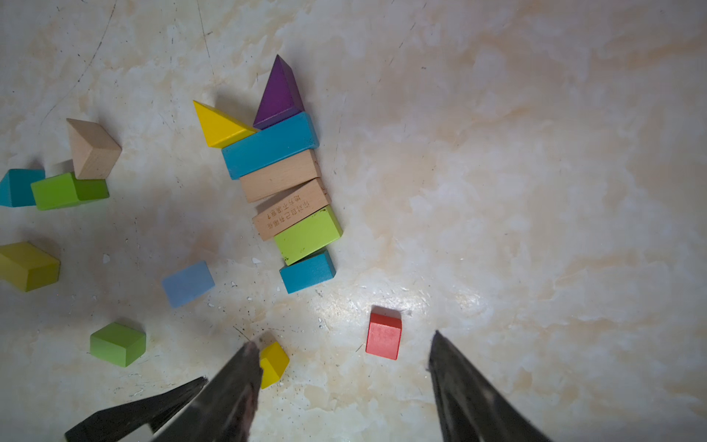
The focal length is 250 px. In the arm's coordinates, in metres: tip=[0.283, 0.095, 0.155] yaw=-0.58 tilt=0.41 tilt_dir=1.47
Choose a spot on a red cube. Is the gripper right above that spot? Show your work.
Red cube: pixel (383, 337)
Where the gripper would land: (378, 256)
Error right in the image ≈ 0.007 m
Error up in the image ≈ -0.068 m
Image right, in the arm's axes = (cos(yaw), sin(yaw)) = (cos(-0.58), sin(-0.58)) = (0.836, -0.548)
Image up, in the arm's axes = (-sin(yaw), cos(yaw)) = (0.548, 0.836)
Move = error right × image right + error up × image up = 0.007 × (0.836, -0.548) + (-0.068) × (0.548, 0.836) = (-0.031, -0.061) m
Goal = tip + move = (0.283, 0.095) + (-0.031, -0.061) = (0.252, 0.034) m
Length of the move = √((-0.031)² + (-0.061)²) = 0.068 m
Lined up (within 0.02 m)? 0.068 ≥ 0.02, so no
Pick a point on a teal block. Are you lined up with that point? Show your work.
Teal block: pixel (308, 270)
Where the gripper would land: (378, 256)
Error right in the image ≈ -0.066 m
Error up in the image ≈ -0.014 m
Image right, in the arm's axes = (cos(yaw), sin(yaw)) = (cos(-0.58), sin(-0.58)) = (0.836, -0.548)
Image up, in the arm's axes = (-sin(yaw), cos(yaw)) = (0.548, 0.836)
Move = error right × image right + error up × image up = -0.066 × (0.836, -0.548) + (-0.014) × (0.548, 0.836) = (-0.063, 0.024) m
Goal = tip + move = (0.283, 0.095) + (-0.063, 0.024) = (0.220, 0.119) m
Length of the move = √((-0.063)² + 0.024²) = 0.067 m
Lined up (within 0.02 m)? 0.067 ≥ 0.02, so no
